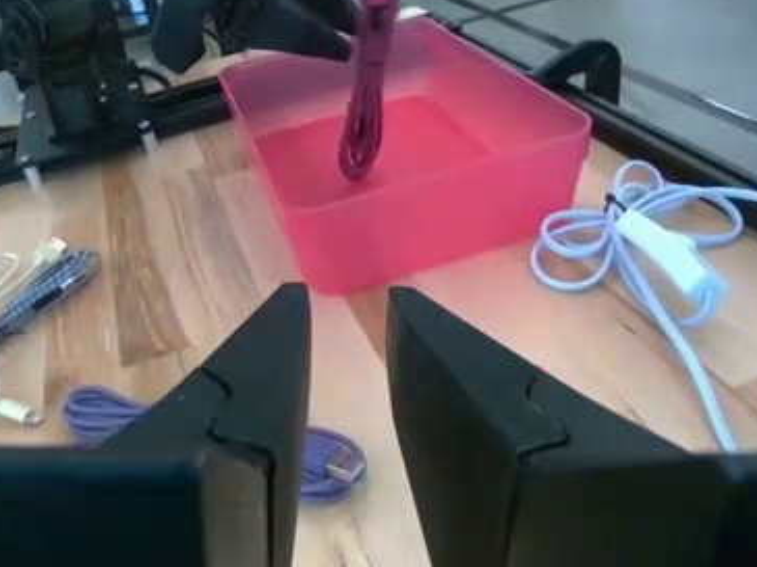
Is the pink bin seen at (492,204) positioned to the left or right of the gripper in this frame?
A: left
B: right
B
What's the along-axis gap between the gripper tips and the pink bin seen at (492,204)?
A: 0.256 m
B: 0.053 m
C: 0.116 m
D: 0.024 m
A
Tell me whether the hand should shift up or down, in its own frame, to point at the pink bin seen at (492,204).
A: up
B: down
B
